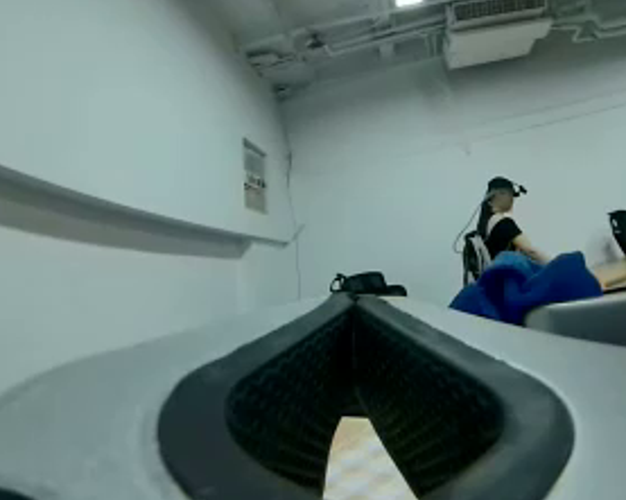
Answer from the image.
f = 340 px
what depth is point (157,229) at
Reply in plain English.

Point (157,229) has a depth from the camera of 185.3 cm.

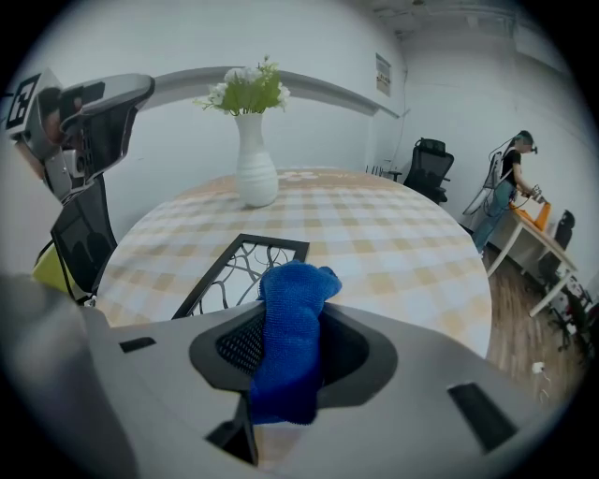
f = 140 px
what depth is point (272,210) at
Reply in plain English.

Point (272,210) has a depth from the camera of 30.8 cm.

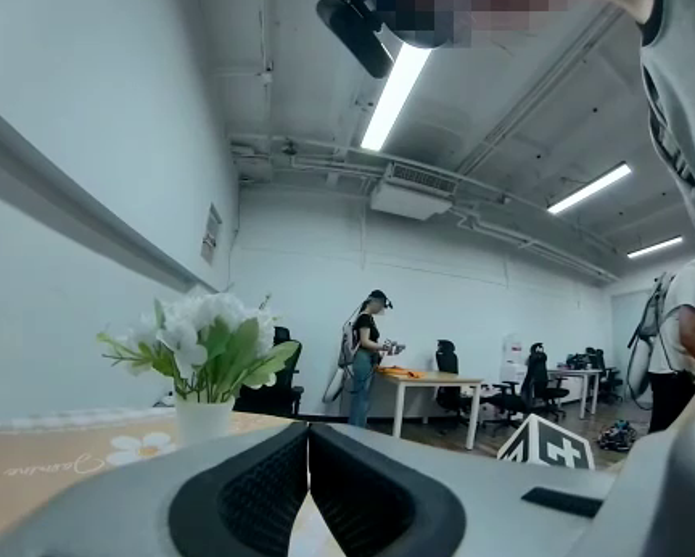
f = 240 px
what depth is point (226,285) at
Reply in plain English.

Point (226,285) has a depth from the camera of 295.2 cm.

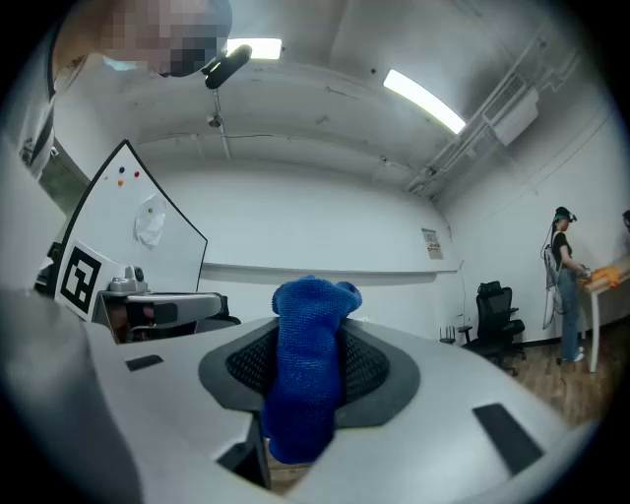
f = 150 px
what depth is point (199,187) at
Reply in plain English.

Point (199,187) has a depth from the camera of 160.5 cm.

